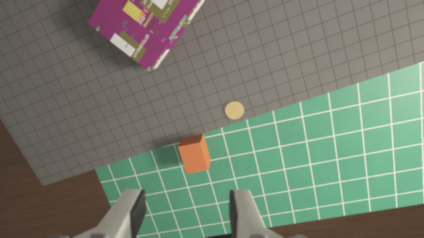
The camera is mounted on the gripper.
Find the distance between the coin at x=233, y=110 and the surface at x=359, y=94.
16 centimetres

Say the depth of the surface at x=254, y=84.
32 centimetres

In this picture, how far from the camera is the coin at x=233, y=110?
33 centimetres

